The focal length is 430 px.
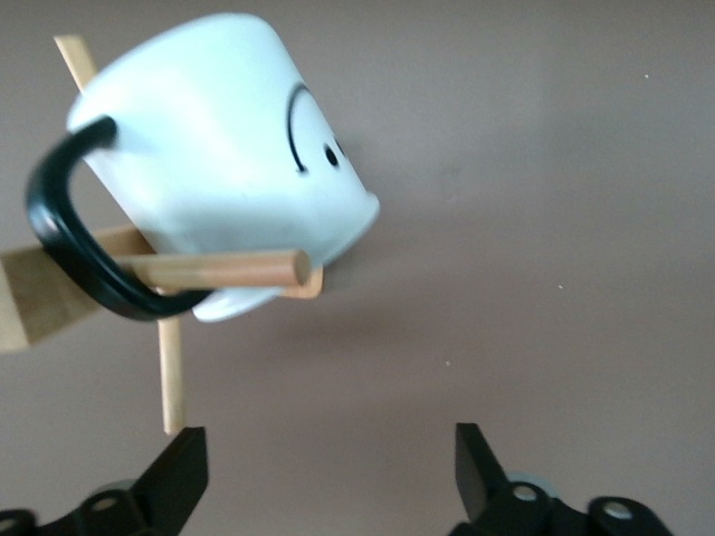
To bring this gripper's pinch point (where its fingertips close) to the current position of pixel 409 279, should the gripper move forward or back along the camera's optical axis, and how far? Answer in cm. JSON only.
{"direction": "forward", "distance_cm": 29.2}

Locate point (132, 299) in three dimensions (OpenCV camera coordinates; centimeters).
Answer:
(-6.6, 0.8, 12.4)

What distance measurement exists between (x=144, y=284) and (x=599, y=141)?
1.484ft

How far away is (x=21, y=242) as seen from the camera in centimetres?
43.4

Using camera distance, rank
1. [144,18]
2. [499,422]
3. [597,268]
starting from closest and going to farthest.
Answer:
[144,18] < [597,268] < [499,422]

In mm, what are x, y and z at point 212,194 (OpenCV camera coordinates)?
(-48, -25, 141)

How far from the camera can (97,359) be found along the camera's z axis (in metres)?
0.462

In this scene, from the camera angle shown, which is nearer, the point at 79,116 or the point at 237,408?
the point at 79,116

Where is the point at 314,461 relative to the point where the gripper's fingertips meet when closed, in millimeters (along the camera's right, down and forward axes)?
(-43, 155, 333)

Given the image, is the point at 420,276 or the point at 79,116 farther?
the point at 420,276

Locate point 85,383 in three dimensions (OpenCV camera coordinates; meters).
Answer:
(-0.300, 0.121, 0.468)

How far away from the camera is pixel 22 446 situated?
1.574 ft

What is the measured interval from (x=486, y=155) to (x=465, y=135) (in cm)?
3.0

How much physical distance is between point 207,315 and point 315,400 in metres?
0.346

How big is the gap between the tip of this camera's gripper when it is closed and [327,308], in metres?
0.298

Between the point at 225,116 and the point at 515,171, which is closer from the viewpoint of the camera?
the point at 225,116

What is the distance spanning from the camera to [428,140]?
0.428m

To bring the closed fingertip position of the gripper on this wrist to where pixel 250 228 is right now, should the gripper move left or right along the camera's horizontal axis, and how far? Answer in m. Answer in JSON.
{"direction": "left", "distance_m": 0.026}

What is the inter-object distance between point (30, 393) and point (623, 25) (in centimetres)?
71.8

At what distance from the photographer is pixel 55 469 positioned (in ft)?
1.598

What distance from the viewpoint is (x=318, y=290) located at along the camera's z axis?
44.8 centimetres

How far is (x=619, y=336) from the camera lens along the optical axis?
47.8 centimetres

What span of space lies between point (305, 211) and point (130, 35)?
14.93 inches

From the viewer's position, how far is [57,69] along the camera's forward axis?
403 mm

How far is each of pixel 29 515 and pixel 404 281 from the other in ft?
1.246

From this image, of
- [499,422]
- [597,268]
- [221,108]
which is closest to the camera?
[221,108]

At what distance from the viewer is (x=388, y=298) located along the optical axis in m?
0.460
